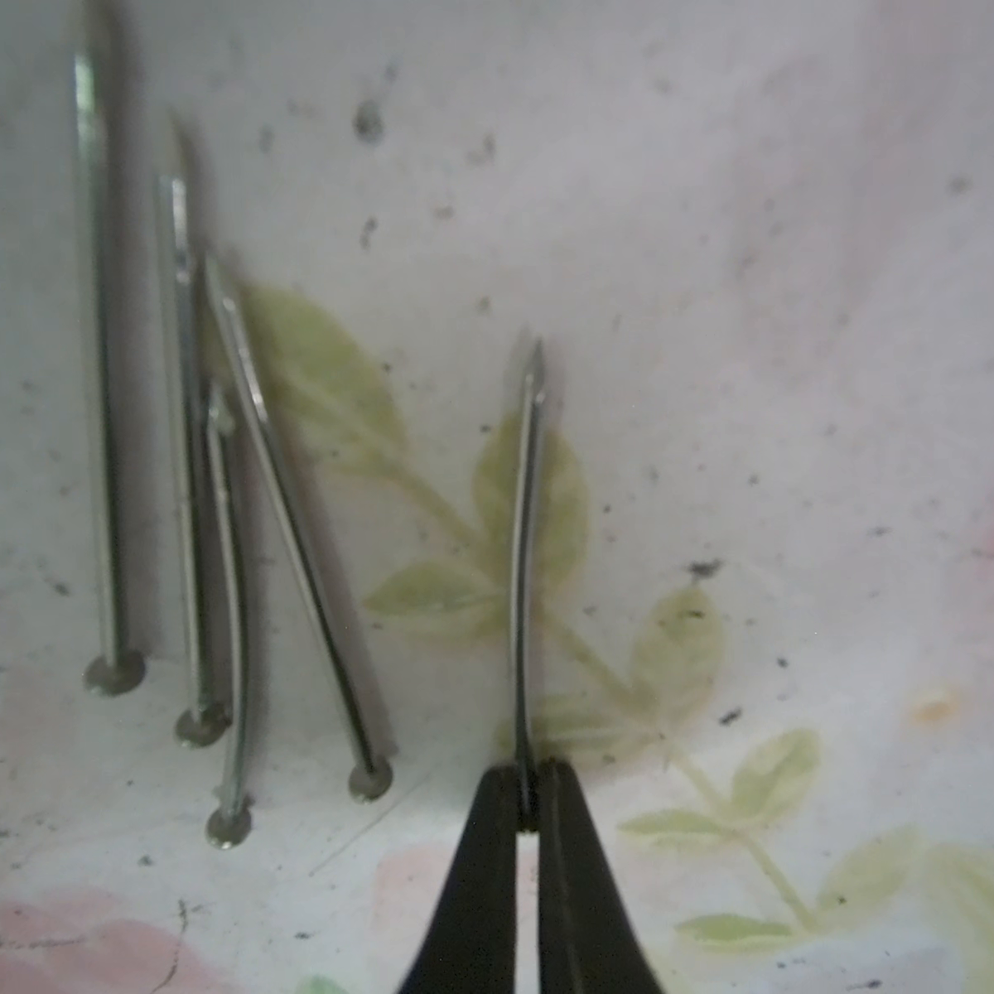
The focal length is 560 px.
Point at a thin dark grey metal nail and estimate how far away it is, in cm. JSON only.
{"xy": [201, 722], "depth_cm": 8.3}
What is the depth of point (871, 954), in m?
0.126
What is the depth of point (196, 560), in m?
0.072
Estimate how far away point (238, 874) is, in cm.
10.6
